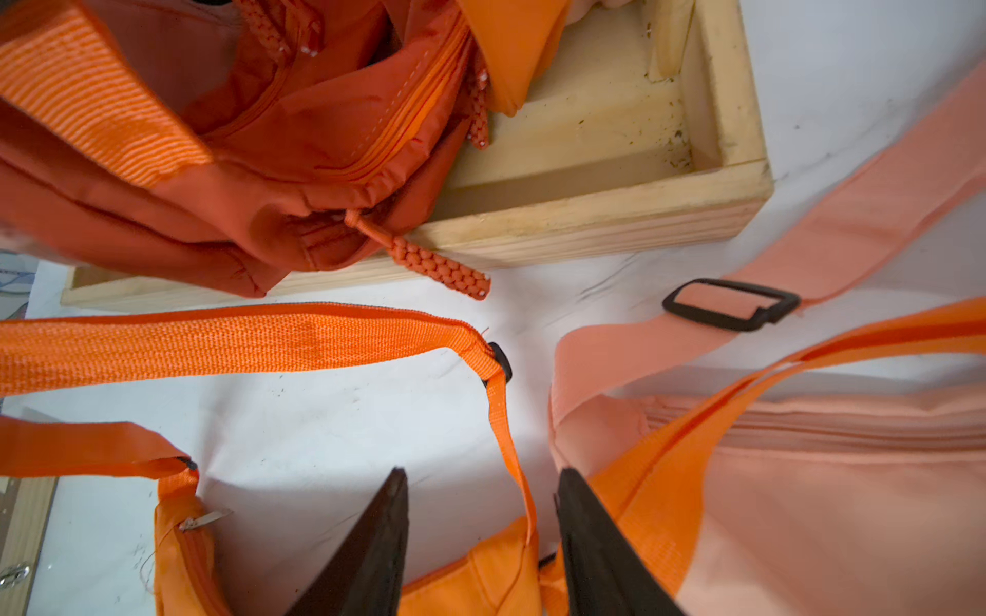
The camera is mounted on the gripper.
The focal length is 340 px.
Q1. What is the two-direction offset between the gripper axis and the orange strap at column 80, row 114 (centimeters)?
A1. 11.0 left, 8.7 up

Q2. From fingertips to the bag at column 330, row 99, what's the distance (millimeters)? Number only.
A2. 167

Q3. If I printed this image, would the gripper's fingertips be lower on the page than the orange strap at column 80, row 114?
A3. yes

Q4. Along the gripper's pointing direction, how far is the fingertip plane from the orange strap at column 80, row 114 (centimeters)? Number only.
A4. 4.0

